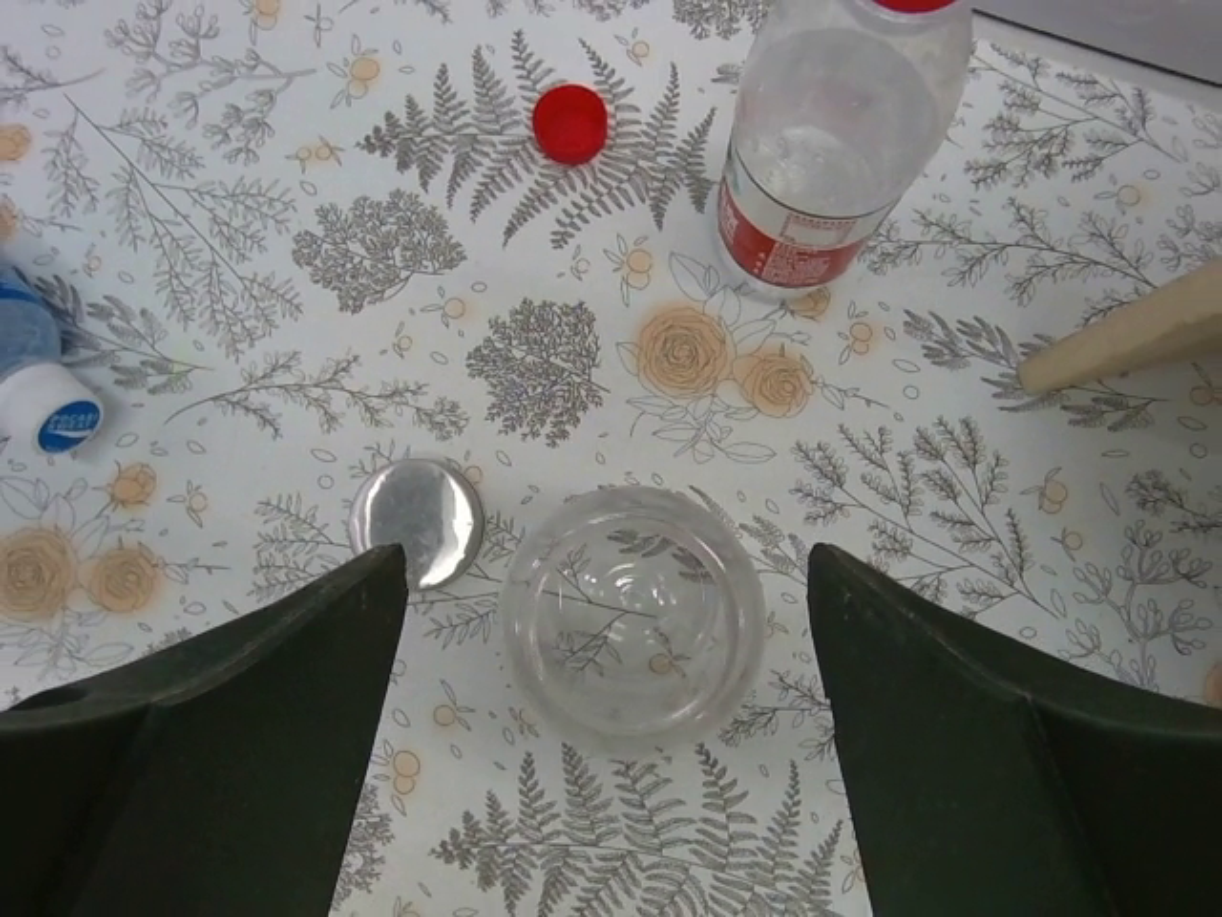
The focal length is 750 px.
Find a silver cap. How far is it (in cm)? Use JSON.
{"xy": [417, 505], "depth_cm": 30.3}
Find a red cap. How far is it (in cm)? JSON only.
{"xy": [569, 113], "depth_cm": 31.7}
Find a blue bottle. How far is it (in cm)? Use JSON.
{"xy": [48, 411], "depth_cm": 27.7}
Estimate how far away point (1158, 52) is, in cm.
32.9
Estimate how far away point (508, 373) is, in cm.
31.5
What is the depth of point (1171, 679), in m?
0.289
